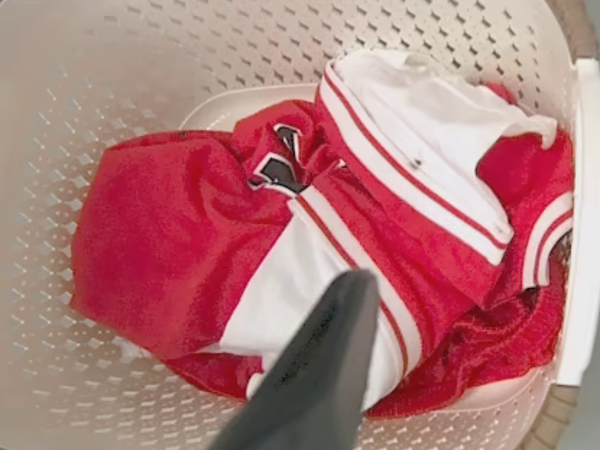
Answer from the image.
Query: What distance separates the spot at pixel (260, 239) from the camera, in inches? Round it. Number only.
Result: 15
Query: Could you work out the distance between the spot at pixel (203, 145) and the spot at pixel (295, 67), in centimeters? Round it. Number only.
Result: 8
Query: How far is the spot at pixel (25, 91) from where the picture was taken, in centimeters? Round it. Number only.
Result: 41
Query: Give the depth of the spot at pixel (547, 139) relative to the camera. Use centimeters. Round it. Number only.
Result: 34
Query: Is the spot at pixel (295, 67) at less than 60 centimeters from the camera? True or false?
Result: true
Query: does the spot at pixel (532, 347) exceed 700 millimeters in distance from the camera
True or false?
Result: false
